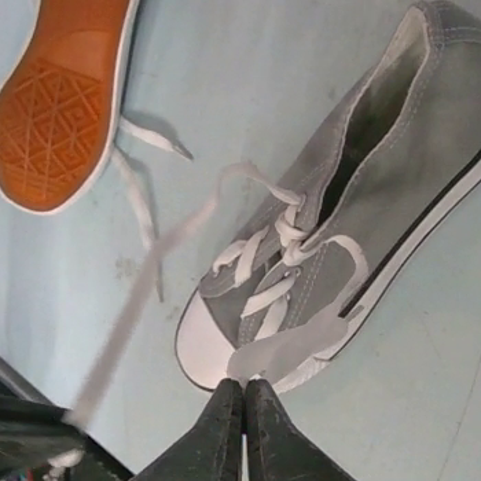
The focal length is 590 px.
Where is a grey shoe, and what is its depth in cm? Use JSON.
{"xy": [414, 138], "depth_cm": 25.7}
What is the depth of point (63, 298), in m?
0.54
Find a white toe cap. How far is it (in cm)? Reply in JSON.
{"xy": [204, 347], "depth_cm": 35.7}
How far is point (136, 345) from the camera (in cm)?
47.2
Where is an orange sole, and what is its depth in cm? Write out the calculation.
Pixel: (50, 128)
Opposite edges: (4, 84), (112, 102)
Size in pixels = sqrt((112 - 4)**2 + (102 - 84)**2) = 109 px
Real size ~ 7.8 cm
Depth = focal length * real size / size in pixels = 590 * 7.8 / 109 = 42.2 cm
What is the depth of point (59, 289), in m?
0.54
